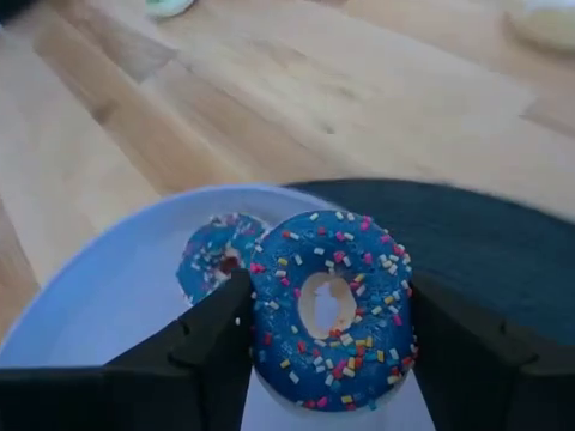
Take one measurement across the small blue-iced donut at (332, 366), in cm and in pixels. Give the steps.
Real span ≈ 3.5 cm
Opposite edges: (254, 313), (409, 309)
Apparent span = √((409 - 254)² + (313 - 309)²) = 155 px
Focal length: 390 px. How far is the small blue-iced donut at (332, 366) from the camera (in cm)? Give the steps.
Depth = focal length · real span / apparent span = 390 · 3.5 / 155 = 8.8 cm
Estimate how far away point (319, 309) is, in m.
0.09
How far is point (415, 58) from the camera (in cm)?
22.6
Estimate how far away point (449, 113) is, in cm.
19.9
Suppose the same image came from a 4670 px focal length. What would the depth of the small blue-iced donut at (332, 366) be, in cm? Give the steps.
Depth = focal length · real span / apparent span = 4670 · 3.5 / 155 = 105.5 cm
